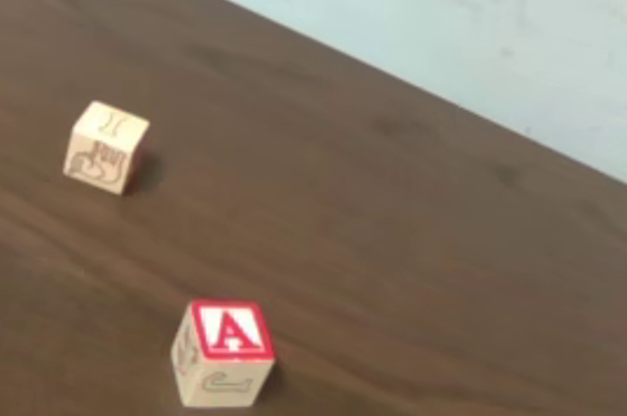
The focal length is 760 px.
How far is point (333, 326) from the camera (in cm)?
36.3
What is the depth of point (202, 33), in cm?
54.5
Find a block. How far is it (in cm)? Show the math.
Pixel: (223, 342)
Edges: (223, 302), (223, 407)
Size in pixels = 407 - 302 = 105 px
True size: about 4.1 cm
Depth = focal length * true size / size in pixels = 760 * 4.1 / 105 = 29.7 cm
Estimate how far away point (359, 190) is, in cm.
46.1
